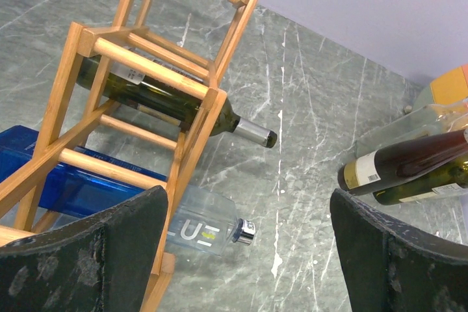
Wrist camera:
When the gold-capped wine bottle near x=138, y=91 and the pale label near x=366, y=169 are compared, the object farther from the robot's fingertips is the pale label.
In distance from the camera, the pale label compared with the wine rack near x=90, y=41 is farther.
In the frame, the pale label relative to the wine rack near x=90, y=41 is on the right.
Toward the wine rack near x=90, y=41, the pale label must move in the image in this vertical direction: up.
